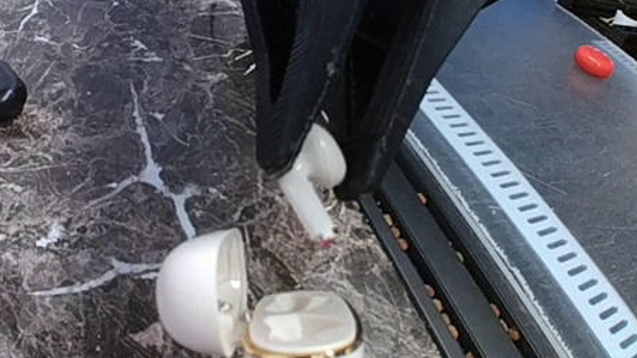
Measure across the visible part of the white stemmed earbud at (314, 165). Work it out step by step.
Real size ≈ 2.3 cm
Endpoints: (303, 225), (322, 126)
Size in the image = √((322 − 303)² + (225 − 126)²) = 101 px
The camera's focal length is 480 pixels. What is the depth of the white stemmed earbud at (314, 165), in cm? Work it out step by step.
Distance from the camera = focal length × real size ÷ size in the image = 480 × 2.3 ÷ 101 = 10.9 cm
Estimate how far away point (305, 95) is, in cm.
10.4
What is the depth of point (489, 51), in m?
0.467
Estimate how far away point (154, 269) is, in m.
0.221
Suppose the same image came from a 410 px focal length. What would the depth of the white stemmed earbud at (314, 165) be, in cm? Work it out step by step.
Distance from the camera = focal length × real size ÷ size in the image = 410 × 2.3 ÷ 101 = 9.3 cm
